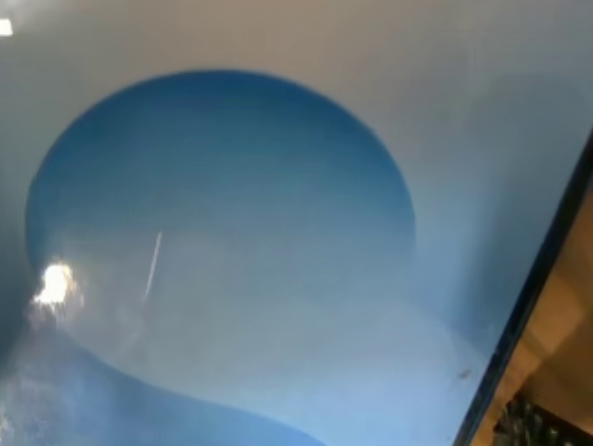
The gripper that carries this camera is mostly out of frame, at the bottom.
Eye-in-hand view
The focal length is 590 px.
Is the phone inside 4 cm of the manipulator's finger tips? No.
